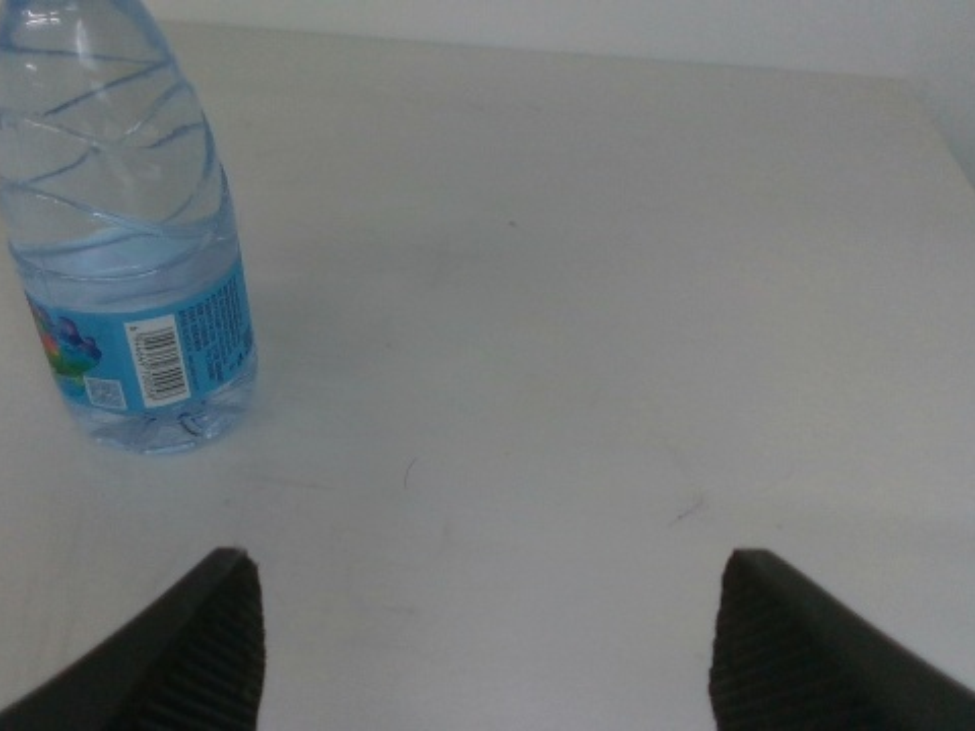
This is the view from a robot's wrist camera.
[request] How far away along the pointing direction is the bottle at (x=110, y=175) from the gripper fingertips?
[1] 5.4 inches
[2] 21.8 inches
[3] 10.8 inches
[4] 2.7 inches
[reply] 1
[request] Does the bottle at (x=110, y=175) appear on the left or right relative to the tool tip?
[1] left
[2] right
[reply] 1
